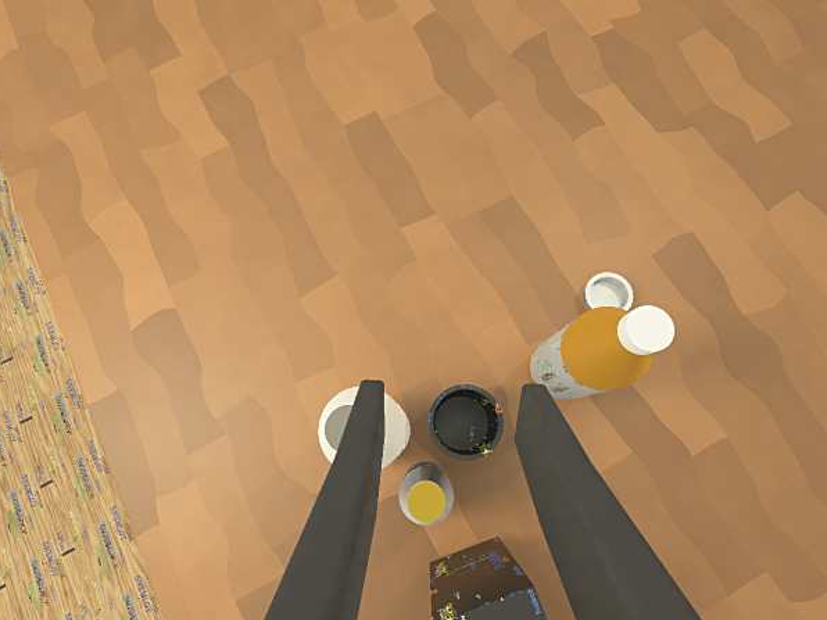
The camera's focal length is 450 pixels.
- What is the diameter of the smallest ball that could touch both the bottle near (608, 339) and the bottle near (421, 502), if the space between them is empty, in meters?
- ~0.130 metres
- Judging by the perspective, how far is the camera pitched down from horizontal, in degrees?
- ~75°
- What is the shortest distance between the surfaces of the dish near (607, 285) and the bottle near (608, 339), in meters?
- ~0.041 metres
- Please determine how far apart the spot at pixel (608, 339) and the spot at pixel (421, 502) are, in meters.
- ~0.186 metres
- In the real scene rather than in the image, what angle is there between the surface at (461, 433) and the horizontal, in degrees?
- ~0°
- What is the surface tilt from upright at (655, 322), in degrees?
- ~90°
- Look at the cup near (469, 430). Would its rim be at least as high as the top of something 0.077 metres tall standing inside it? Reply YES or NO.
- NO
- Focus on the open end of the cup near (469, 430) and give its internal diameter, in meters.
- ~0.061 metres
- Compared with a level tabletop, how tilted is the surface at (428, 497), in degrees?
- ~0°
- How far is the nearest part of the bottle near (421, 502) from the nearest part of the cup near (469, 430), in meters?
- ~0.015 metres
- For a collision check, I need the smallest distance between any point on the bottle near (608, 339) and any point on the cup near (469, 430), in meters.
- ~0.051 metres
